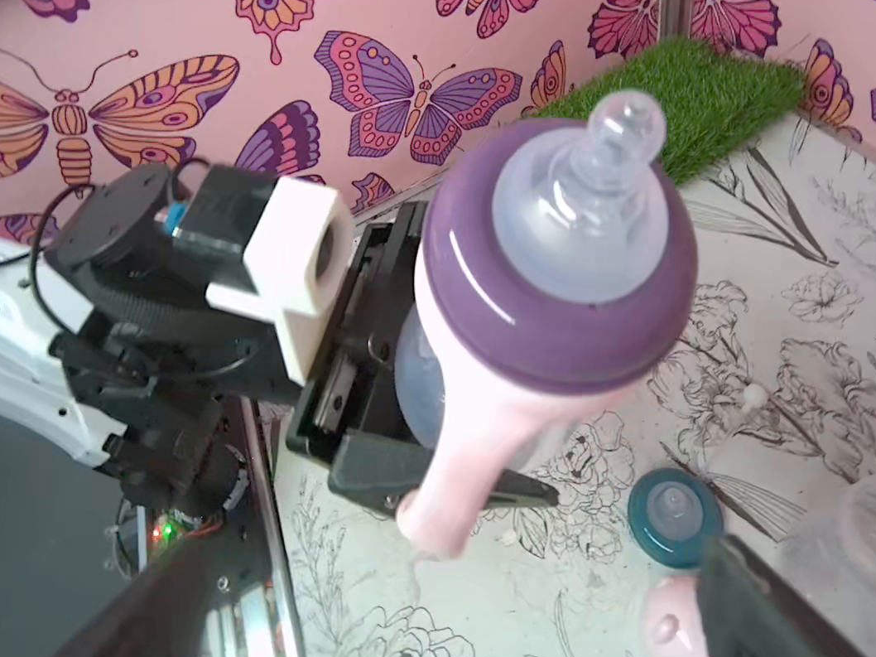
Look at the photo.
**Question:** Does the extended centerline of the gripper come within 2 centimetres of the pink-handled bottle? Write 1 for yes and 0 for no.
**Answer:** 0

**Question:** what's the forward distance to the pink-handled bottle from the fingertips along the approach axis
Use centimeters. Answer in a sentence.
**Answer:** Measured along the approach axis, the fingertips are short of the pink-handled bottle by 3.2 centimetres.

